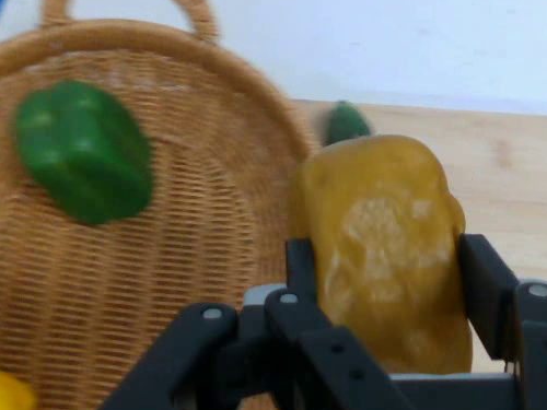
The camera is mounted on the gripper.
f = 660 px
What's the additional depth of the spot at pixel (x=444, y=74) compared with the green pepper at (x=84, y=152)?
roughly 0.137 m
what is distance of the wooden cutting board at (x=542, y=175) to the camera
roughly 0.474 m
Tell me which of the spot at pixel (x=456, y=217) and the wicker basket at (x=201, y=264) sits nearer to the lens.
the spot at pixel (x=456, y=217)
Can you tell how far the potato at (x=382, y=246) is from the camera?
roughly 0.177 m
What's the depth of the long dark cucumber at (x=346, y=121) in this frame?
roughly 0.443 m
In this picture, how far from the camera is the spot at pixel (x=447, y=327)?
roughly 0.177 m
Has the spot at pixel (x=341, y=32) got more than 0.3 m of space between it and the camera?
yes
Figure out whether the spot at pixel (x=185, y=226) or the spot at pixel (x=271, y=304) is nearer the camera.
the spot at pixel (x=271, y=304)
